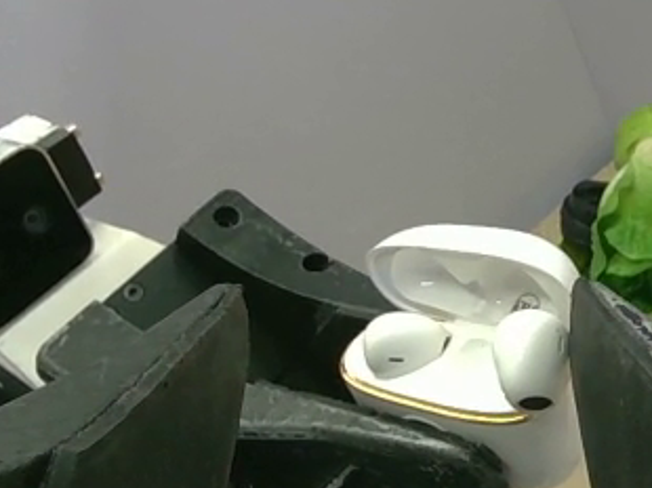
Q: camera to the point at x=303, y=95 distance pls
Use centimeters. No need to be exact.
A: Roughly 83 centimeters.
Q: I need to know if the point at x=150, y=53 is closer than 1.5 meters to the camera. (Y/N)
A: Y.
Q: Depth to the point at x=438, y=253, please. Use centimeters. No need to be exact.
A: Roughly 17 centimeters.
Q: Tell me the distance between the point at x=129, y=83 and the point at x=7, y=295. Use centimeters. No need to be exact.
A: Roughly 55 centimeters.
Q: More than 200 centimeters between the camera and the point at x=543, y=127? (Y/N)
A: N.
